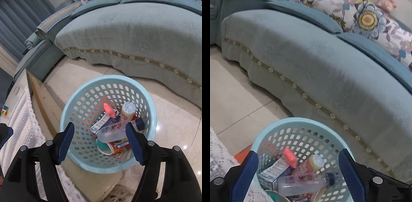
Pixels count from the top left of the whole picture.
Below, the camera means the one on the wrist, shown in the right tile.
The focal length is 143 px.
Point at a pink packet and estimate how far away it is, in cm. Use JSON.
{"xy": [290, 156], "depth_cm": 42.5}
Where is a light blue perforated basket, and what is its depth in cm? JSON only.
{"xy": [273, 130], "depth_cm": 33.7}
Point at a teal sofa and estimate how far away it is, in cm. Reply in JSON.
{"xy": [322, 60], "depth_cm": 56.0}
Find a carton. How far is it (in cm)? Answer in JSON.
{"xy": [273, 169], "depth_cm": 40.4}
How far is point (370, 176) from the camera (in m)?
0.078
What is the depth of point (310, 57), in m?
0.576
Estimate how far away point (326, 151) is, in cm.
42.3
